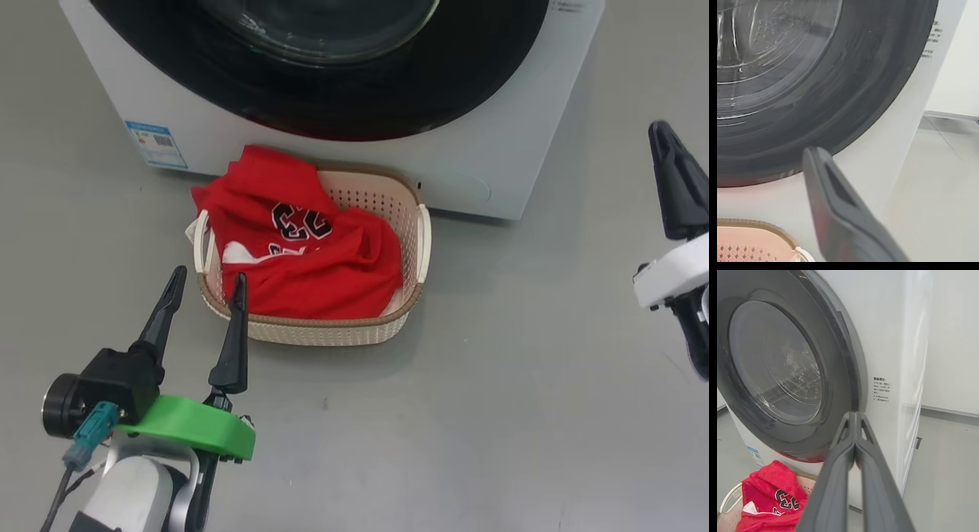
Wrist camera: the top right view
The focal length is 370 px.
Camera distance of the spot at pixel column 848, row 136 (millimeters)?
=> 478 millimeters
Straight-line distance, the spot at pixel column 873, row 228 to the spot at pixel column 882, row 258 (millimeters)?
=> 7 millimeters
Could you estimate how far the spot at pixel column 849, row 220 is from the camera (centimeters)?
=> 8 centimeters
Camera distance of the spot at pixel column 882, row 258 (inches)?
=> 3 inches
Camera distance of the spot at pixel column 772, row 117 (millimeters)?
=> 466 millimeters
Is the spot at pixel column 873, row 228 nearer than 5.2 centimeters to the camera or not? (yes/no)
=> no
